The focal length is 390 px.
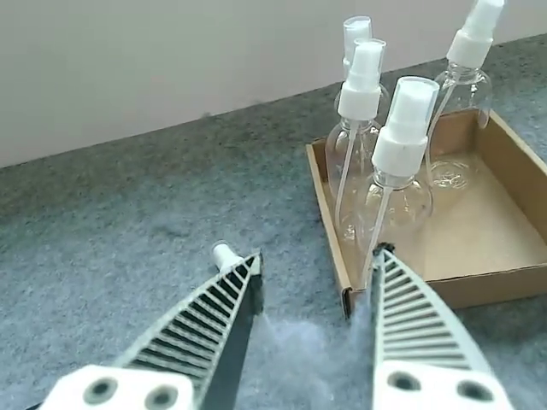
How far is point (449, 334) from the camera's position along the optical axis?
0.09m

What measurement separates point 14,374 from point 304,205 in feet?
0.82

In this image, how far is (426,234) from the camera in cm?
28.7

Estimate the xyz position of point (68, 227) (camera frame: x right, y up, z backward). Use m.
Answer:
(-0.197, -0.022, -0.373)

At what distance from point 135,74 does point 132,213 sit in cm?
16.7

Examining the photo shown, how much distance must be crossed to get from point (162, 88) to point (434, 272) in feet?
1.15

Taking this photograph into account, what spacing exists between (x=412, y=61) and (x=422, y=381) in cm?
46.7

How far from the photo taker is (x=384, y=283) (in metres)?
0.11

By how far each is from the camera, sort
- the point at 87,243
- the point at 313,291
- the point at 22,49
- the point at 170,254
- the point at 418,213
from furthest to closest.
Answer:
1. the point at 22,49
2. the point at 87,243
3. the point at 170,254
4. the point at 313,291
5. the point at 418,213

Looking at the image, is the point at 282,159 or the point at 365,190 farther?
the point at 282,159

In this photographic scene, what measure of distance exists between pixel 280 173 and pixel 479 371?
0.996 feet

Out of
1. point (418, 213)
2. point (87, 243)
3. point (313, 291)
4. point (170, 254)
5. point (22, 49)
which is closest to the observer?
point (418, 213)

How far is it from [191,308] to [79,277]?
26.3 cm

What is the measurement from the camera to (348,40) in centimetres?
24.7

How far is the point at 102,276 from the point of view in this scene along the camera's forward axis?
0.32m

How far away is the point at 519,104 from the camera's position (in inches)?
14.91

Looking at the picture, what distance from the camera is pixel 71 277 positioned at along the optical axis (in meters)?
0.33

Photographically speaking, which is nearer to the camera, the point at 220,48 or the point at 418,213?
the point at 418,213

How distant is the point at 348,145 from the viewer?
0.24 metres

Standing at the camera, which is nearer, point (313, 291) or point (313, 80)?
point (313, 291)

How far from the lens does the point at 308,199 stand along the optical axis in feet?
1.11

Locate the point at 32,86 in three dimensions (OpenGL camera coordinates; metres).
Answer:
(-0.265, 0.129, -0.425)

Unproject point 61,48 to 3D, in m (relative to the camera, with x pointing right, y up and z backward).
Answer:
(-0.220, 0.163, -0.404)
